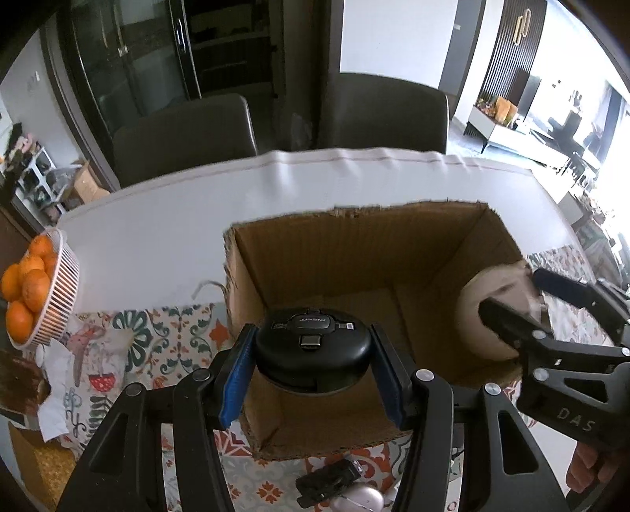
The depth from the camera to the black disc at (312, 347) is 9.3 cm.
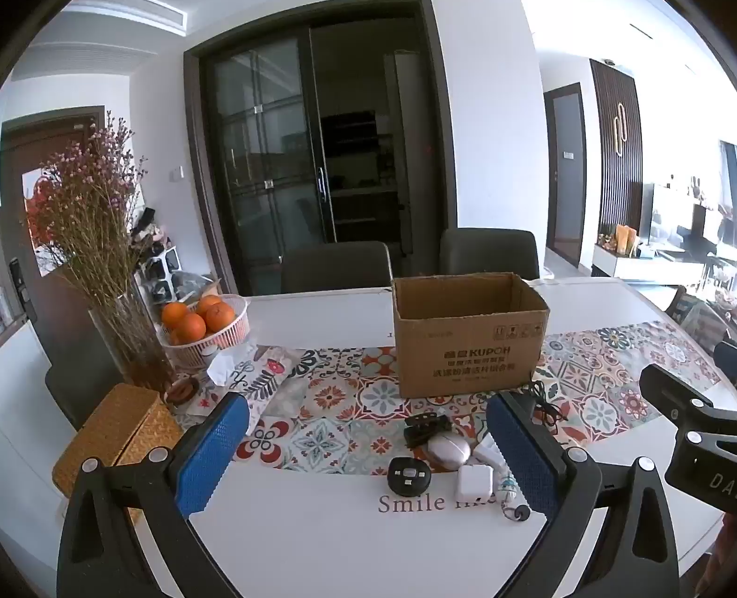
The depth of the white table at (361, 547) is 23.4 cm.
